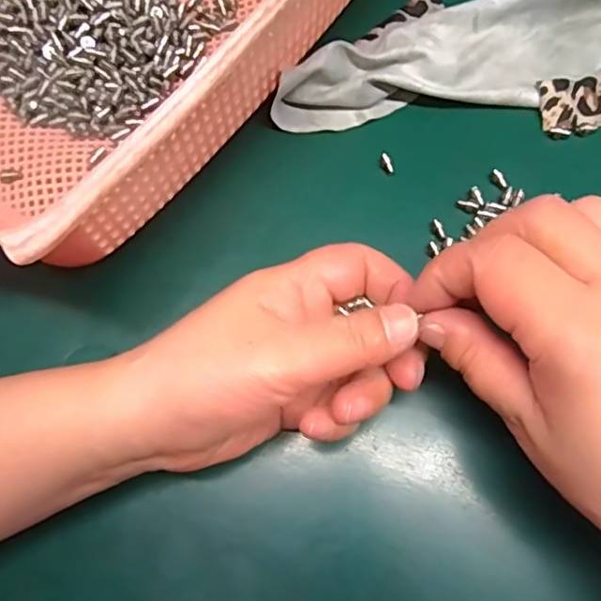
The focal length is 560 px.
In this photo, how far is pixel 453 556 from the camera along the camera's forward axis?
221 mm

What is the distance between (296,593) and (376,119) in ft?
0.736

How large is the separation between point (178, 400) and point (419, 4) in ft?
0.800

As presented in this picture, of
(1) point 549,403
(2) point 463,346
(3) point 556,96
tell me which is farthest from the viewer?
(3) point 556,96

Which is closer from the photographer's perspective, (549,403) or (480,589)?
(549,403)

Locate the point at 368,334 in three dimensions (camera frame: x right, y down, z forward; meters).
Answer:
(0.024, 0.012, 0.191)

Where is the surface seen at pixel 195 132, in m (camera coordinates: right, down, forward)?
(-0.043, -0.070, 0.245)

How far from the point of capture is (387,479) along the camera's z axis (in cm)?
23.3

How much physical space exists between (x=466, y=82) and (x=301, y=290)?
0.504ft

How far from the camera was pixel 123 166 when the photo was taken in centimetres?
20.1

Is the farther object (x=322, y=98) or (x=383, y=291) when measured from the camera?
(x=322, y=98)

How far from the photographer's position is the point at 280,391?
187 millimetres

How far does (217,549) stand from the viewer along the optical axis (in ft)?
0.750

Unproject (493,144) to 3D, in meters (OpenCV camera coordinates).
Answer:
(0.097, -0.077, 0.280)

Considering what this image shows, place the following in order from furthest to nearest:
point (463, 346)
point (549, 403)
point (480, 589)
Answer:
1. point (480, 589)
2. point (463, 346)
3. point (549, 403)

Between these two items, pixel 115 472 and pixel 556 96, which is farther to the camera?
pixel 556 96

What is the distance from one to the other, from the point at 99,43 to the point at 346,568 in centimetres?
27.5

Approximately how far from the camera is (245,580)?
223 millimetres

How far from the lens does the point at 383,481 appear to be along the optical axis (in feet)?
0.764

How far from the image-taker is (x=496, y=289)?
0.555ft

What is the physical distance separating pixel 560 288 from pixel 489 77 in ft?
0.565

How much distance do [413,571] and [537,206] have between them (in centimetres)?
15.0

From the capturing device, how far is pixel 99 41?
29.6 centimetres
